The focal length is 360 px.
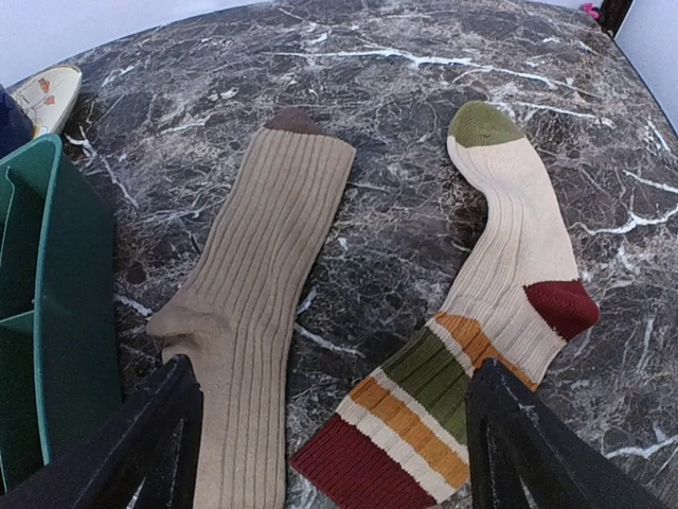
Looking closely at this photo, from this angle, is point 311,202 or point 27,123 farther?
point 27,123

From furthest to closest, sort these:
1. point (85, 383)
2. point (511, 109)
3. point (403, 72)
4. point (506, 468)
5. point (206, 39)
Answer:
1. point (206, 39)
2. point (403, 72)
3. point (511, 109)
4. point (85, 383)
5. point (506, 468)

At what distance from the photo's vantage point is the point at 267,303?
0.21m

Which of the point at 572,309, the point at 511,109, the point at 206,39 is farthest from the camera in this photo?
the point at 206,39

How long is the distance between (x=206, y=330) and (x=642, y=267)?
0.31 m

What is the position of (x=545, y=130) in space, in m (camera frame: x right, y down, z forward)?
(0.178, -0.102, 0.251)

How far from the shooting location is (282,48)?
1.020 ft

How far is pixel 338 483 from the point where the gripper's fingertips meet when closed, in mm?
125

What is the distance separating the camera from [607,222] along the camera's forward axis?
216 millimetres

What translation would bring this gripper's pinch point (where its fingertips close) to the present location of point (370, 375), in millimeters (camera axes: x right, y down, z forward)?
(20, 32, 97)

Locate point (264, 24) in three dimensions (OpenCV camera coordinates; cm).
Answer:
(-6.9, -24.7, 33.2)

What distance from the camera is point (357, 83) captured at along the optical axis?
28.2 cm

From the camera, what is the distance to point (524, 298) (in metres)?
0.19

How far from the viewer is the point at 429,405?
178 millimetres

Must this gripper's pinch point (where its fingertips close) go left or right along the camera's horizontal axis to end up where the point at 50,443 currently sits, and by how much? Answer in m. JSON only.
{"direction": "left", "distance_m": 0.124}

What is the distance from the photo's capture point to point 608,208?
22.1 cm

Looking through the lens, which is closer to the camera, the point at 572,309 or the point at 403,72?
the point at 572,309

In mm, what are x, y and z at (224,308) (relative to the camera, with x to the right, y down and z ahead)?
(-65, 33, 216)

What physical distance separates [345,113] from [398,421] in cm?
22.0

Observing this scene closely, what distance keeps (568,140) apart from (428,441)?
0.834 ft

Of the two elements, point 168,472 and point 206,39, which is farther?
point 206,39

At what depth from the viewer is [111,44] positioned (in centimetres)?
36.3

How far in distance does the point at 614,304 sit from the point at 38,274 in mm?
344

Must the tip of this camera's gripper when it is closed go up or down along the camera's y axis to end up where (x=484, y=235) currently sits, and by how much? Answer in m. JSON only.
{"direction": "up", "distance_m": 0.041}

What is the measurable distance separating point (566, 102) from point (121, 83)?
17.67 inches

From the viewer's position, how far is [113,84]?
32.3cm

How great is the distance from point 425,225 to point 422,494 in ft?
0.53
